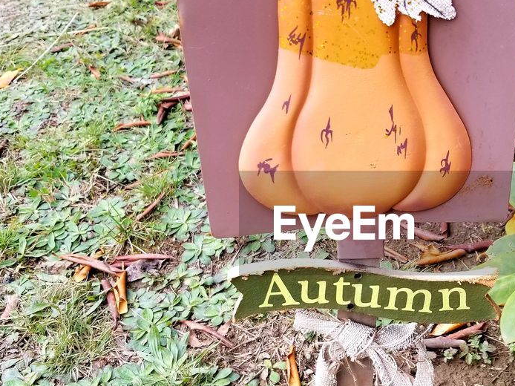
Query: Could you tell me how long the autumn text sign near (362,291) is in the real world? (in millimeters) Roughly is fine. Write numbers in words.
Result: Two hundred fifteen millimetres.
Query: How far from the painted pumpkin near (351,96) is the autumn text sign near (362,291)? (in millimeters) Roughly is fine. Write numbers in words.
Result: One hundred sixty-four millimetres.
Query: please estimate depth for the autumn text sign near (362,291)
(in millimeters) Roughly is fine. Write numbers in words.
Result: Seven hundred forty millimetres.
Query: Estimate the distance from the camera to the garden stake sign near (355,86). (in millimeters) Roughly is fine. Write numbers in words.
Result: Seven hundred two millimetres.
